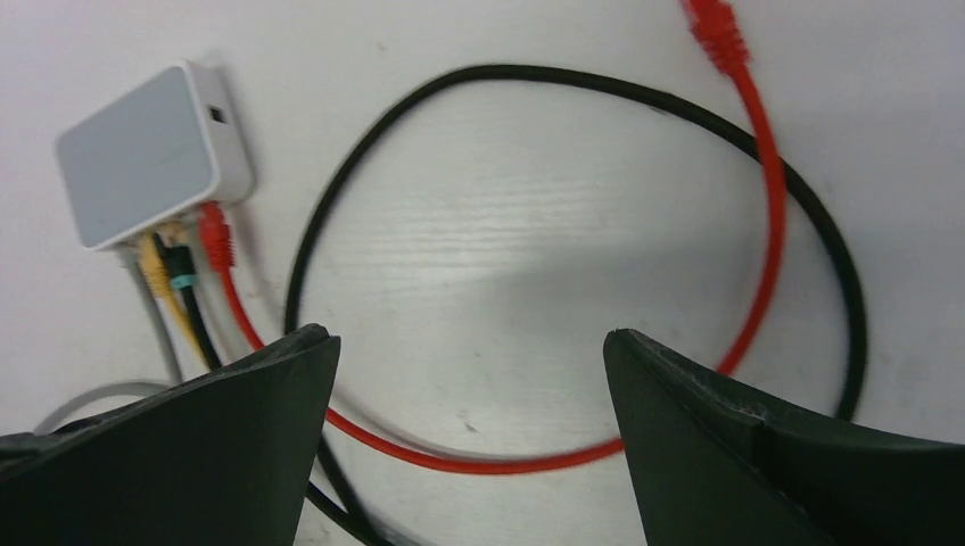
1. Does the TCP fall short of the connector located at (728, 46) after 5 centimetres along its heading? True or false?
True.
2. What lateral offset separates the connector located at (728, 46) from the gripper's fingertips? Use centimeters.
Right 9.6 centimetres.
